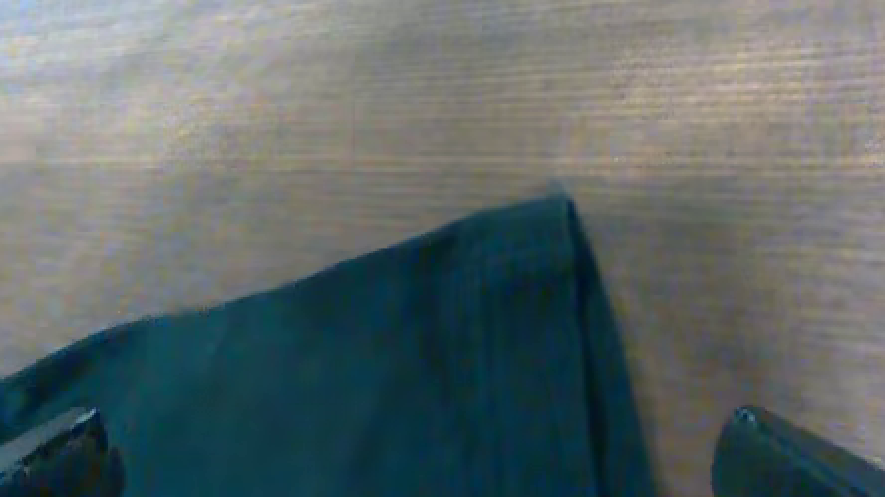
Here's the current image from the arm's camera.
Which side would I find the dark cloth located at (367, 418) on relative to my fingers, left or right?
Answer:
left
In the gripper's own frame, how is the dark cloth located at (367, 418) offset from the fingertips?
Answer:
Left: 0.4in, down: 1.5in and forward: 1.9in
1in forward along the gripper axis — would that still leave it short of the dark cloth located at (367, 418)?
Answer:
Yes
